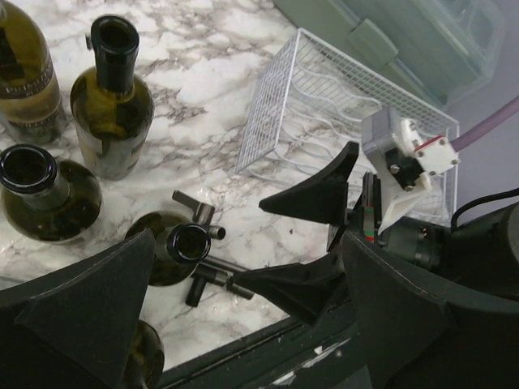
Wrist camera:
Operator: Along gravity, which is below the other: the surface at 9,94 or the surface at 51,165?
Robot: The surface at 9,94
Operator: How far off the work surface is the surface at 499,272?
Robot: Approximately 0.384 m
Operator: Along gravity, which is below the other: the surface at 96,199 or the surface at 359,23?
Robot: The surface at 359,23
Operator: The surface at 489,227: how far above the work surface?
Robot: Approximately 0.383 m
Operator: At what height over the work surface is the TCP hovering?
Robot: Approximately 0.362 m
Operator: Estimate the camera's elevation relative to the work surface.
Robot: Approximately 0.500 m
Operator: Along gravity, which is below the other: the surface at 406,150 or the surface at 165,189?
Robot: The surface at 165,189
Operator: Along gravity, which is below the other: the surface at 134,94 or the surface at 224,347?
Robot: The surface at 224,347
